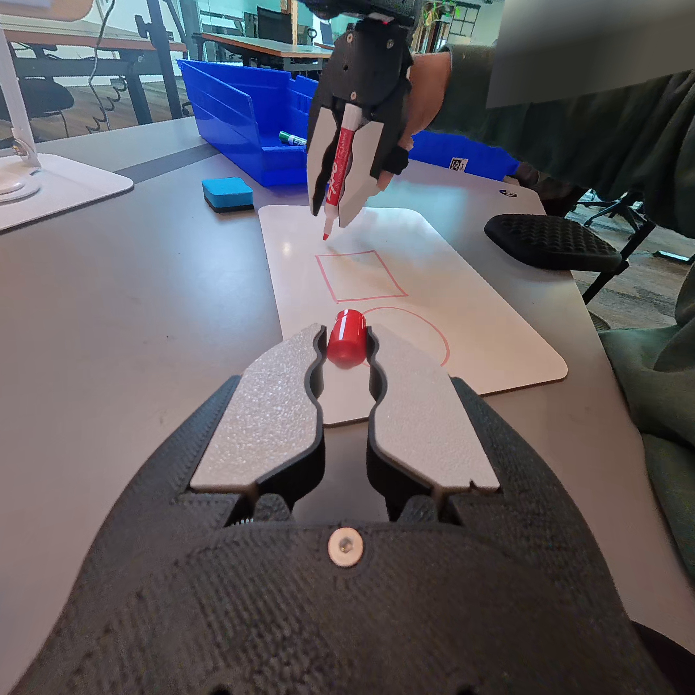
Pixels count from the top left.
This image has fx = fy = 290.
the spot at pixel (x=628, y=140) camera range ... 11.3 in
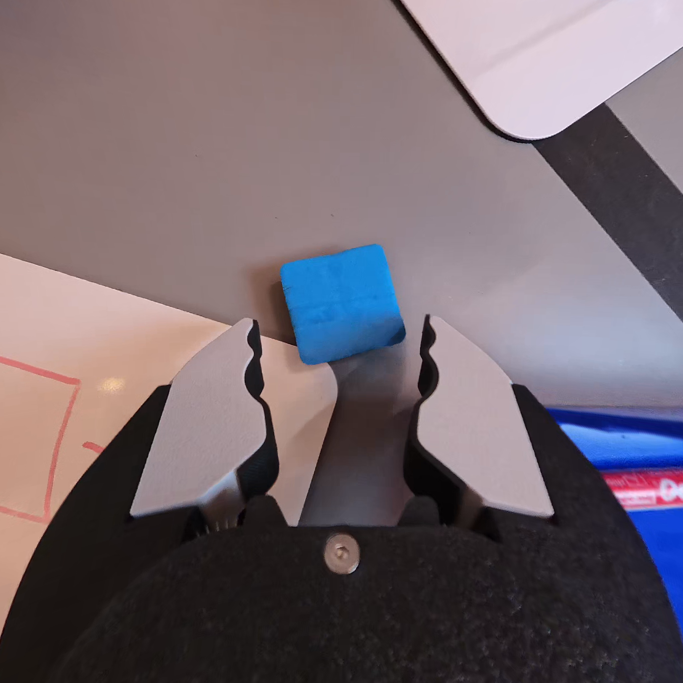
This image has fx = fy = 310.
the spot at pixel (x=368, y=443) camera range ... 6.3 in
